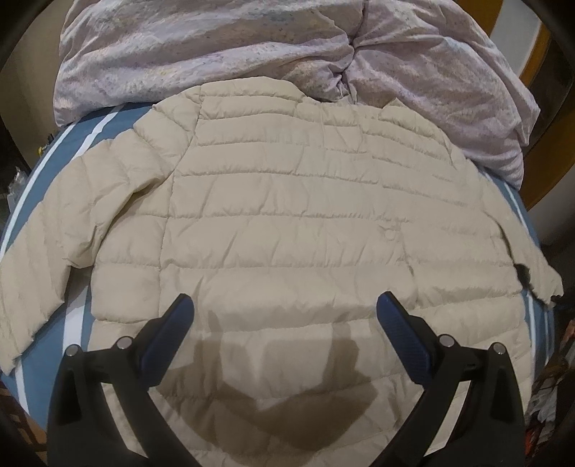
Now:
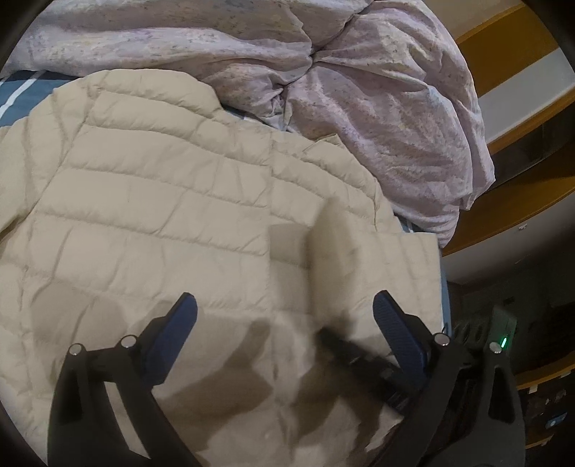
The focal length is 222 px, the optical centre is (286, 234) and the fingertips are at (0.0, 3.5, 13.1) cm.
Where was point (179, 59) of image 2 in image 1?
[255, 68]
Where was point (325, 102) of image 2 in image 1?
[377, 75]
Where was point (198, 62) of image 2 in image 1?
[271, 67]
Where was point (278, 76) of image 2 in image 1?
[335, 65]
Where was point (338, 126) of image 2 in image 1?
[395, 91]
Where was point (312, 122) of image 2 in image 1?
[374, 94]
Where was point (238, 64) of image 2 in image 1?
[302, 62]
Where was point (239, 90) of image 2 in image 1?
[311, 82]
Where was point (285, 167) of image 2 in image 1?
[369, 126]
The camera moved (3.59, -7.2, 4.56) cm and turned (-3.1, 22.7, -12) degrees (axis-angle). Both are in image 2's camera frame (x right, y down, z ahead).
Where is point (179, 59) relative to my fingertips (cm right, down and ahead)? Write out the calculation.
Same point in image 1: (255, 68)
Lens distortion: too large to triangulate
Estimated depth ~ 16.9 cm
Right of the camera ~ -12.2 cm
Down from the camera ~ -19.9 cm
Offset = (right, down, depth) - fingertips = (-12.2, -19.9, 16.9) - (0.0, 3.5, 13.1) = (-12.2, -23.4, 3.8) cm
Between the fingers? no
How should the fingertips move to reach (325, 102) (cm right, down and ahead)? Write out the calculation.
Same point in image 1: (377, 75)
Lens distortion: too large to triangulate
Estimated depth ~ 26.5 cm
Right of the camera ~ 5.3 cm
Down from the camera ~ -18.3 cm
Offset = (right, down, depth) - fingertips = (5.3, -18.3, 26.5) - (0.0, 3.5, 13.1) = (5.3, -21.8, 13.4) cm
Between the fingers? no
